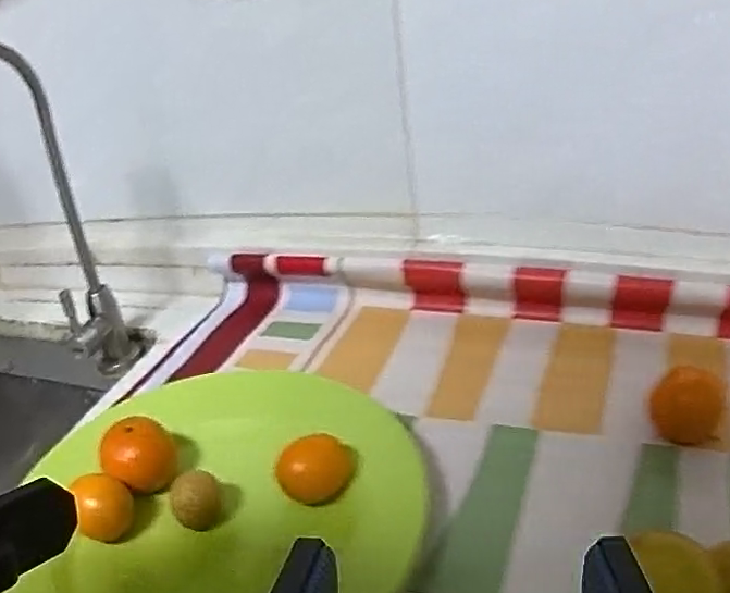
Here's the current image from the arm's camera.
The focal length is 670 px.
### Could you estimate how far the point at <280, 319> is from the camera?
48.0cm.

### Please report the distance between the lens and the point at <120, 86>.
49.1cm.

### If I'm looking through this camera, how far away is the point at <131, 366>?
48.5cm.

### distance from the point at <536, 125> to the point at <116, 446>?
29.9cm.

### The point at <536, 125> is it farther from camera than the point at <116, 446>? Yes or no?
Yes.

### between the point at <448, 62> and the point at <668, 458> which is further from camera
The point at <448, 62>.

